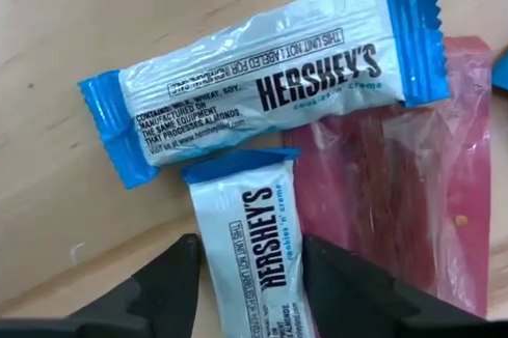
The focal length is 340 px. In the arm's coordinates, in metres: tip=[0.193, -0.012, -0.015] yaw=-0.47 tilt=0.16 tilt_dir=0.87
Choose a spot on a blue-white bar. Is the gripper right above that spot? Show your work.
Blue-white bar: pixel (260, 263)
Spot straight below the gripper: (252, 248)
Gap right in the picture ~ 0.000 m
Gap up in the picture ~ 0.001 m
Picture right, in the arm's axes = (cos(yaw), sin(yaw)) = (cos(-0.47), sin(-0.47)) = (0.892, -0.453)
Picture up, in the arm's axes = (-sin(yaw), cos(yaw)) = (0.453, 0.892)
Move = gap right * picture right + gap up * picture up = 0.000 * (0.892, -0.453) + 0.001 * (0.453, 0.892) = (0.000, 0.001) m
New position = tip + move = (0.193, -0.012) + (0.000, 0.001) = (0.193, -0.011) m
Length of the move = sqrt(0.000**2 + 0.001**2) = 0.001 m
Lined up (within 0.02 m)? 0.001 < 0.02, so yes
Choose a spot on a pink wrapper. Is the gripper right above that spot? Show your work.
Pink wrapper: pixel (416, 197)
Spot straight below the gripper: (252, 248)
Gap right in the picture ~ 0.050 m
Gap up in the picture ~ 0.017 m
Picture right, in the arm's axes = (cos(yaw), sin(yaw)) = (cos(-0.47), sin(-0.47)) = (0.892, -0.453)
Picture up, in the arm's axes = (-sin(yaw), cos(yaw)) = (0.453, 0.892)
Move = gap right * picture right + gap up * picture up = 0.050 * (0.892, -0.453) + 0.017 * (0.453, 0.892) = (0.052, -0.007) m
New position = tip + move = (0.193, -0.012) + (0.052, -0.007) = (0.245, -0.019) m
Length of the move = sqrt(0.052**2 + (-0.007)**2) = 0.052 m
Lined up (within 0.02 m)? 0.052 >= 0.02, so no
